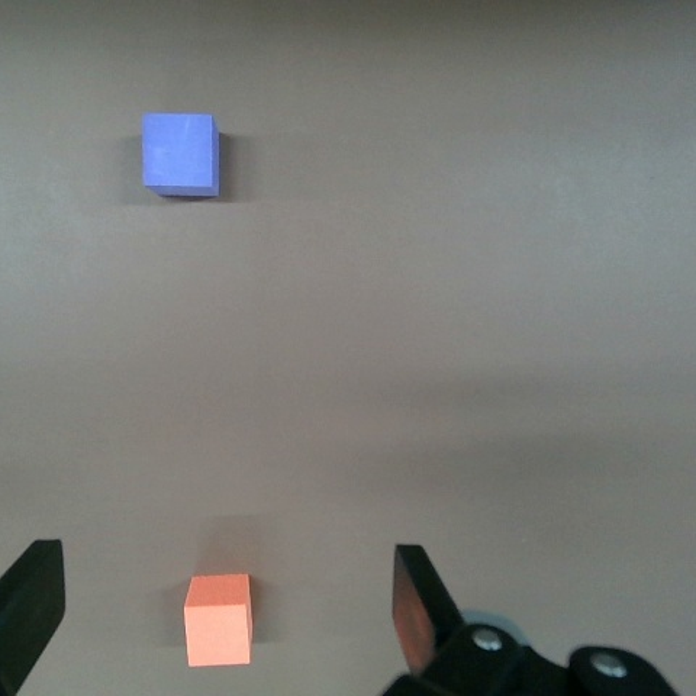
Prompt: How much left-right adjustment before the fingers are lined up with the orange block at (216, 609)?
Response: To be in line with the orange block at (216, 609), the fingertips should slide 0.038 meters left.

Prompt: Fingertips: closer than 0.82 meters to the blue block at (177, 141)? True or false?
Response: True

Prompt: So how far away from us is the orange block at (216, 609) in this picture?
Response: From the lens, the orange block at (216, 609) is about 0.540 meters away.

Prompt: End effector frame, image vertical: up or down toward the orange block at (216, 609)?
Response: For the fingers to point right at the orange block at (216, 609), the wrist-cam view says move down.

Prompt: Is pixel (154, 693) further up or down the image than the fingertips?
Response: In the image, pixel (154, 693) appears further down.

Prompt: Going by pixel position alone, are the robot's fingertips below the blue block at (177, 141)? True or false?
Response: True.

